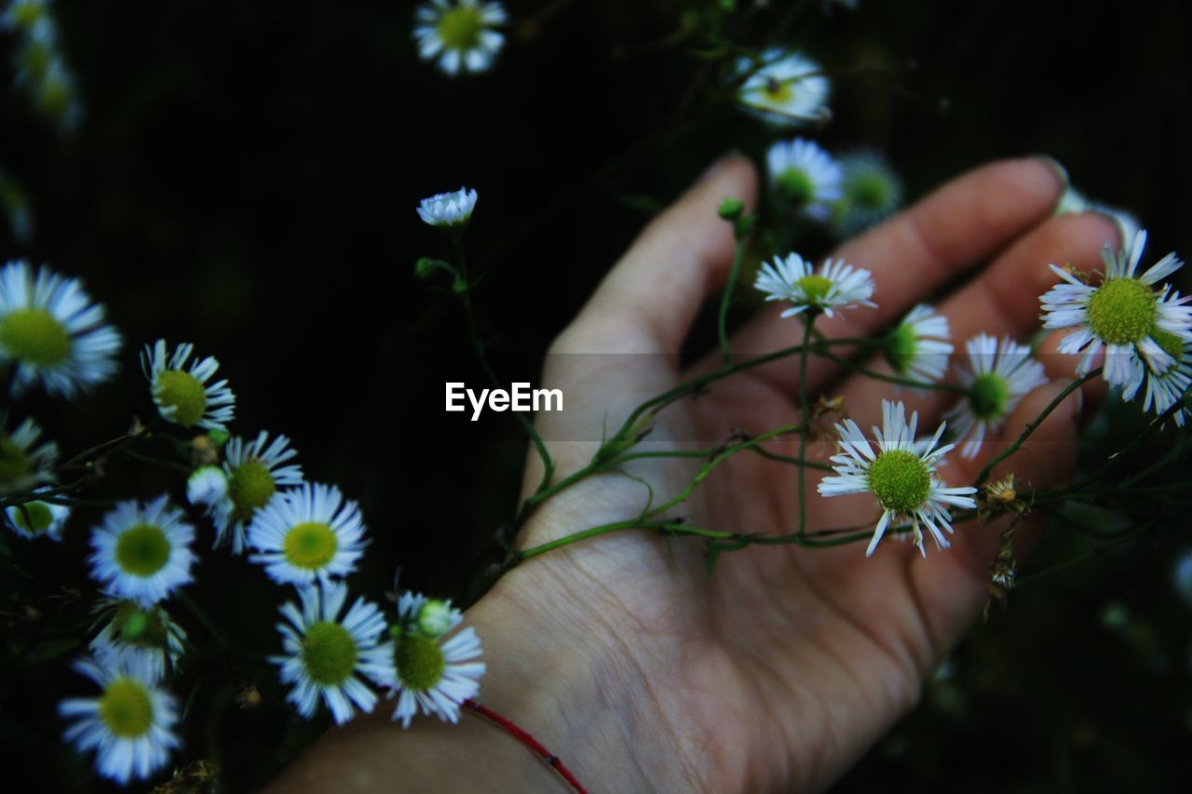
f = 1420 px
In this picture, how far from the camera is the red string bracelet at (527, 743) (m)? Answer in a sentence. The red string bracelet at (527, 743) appears at a camera distance of 0.315 m.
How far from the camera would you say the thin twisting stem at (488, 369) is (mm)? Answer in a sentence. From the viewpoint of this photo, the thin twisting stem at (488, 369) is 330 mm away.
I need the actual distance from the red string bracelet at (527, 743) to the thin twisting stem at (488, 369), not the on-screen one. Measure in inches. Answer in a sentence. From the red string bracelet at (527, 743) to the thin twisting stem at (488, 369) it is 3.4 in.
